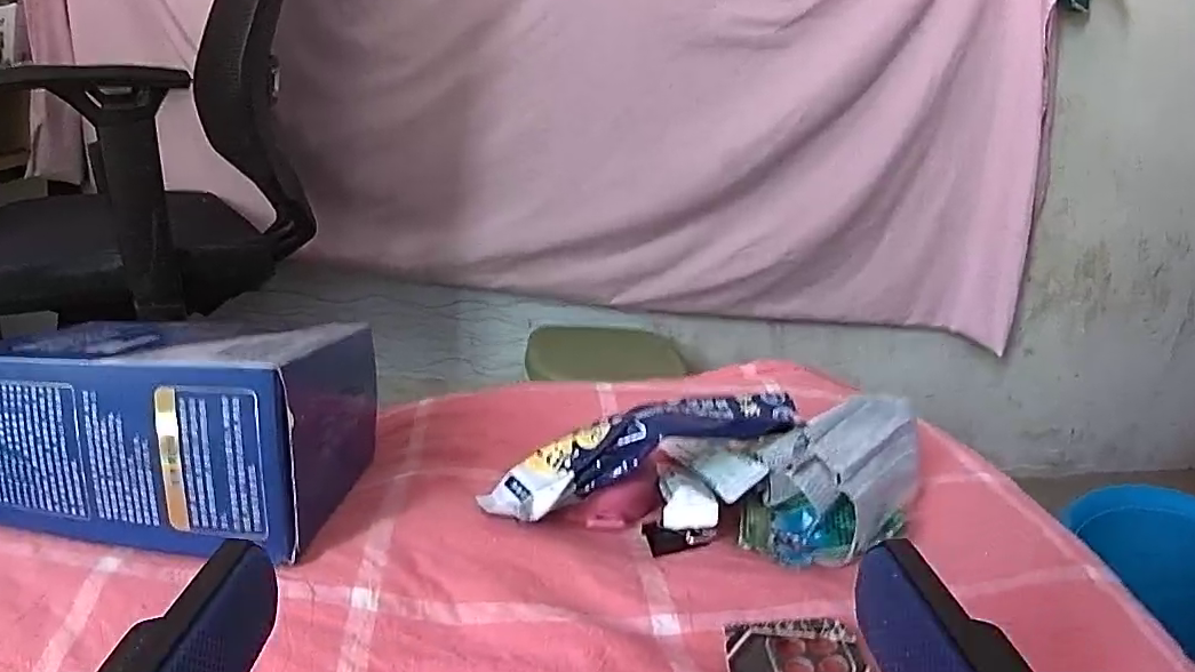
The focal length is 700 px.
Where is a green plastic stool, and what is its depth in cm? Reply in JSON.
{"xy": [564, 352], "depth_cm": 103.1}
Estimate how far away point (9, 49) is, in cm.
85.7
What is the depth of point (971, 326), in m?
1.123
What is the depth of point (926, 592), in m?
0.085
